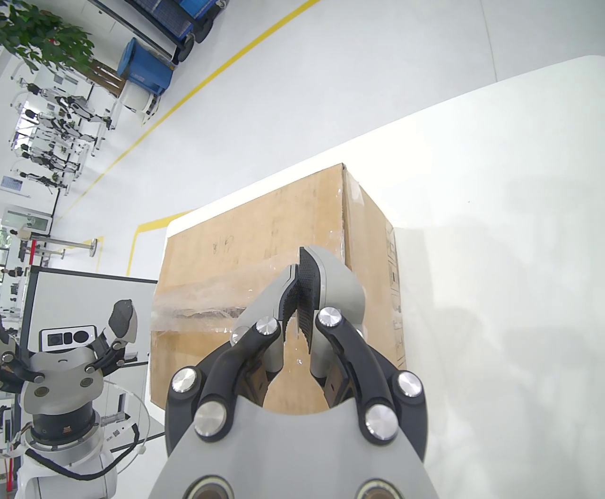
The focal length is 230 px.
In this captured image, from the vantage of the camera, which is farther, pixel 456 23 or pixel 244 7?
pixel 244 7

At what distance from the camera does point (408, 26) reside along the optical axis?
1.070 meters

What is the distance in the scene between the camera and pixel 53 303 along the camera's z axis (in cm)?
72.9

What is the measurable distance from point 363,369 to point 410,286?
0.251 meters

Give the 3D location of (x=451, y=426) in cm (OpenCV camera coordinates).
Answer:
(16.3, 18.9, 24.6)

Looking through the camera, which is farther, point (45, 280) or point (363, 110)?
point (363, 110)

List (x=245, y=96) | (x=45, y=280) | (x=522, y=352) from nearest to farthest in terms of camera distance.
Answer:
(x=522, y=352), (x=45, y=280), (x=245, y=96)

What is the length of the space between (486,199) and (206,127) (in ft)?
7.497

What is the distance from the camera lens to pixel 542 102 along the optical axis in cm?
24.2

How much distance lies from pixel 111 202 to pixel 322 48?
3195 millimetres

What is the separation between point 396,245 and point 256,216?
191 millimetres

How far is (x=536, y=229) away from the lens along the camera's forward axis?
0.230 metres

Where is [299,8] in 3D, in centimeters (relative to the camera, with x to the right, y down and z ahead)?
(-1.1, -185.3, 161.7)

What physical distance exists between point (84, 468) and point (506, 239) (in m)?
0.533

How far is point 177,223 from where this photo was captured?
0.736 metres

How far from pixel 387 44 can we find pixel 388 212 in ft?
4.378

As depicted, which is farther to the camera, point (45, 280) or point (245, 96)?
point (245, 96)

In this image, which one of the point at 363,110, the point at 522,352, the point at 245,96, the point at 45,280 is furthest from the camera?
the point at 245,96

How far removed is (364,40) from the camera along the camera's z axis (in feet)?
3.982

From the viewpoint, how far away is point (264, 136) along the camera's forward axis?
1.540 metres

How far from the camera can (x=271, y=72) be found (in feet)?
5.380

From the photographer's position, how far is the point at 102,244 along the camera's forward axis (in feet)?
9.560

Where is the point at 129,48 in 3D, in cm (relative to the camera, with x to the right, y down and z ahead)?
(-192.1, -229.9, 235.7)
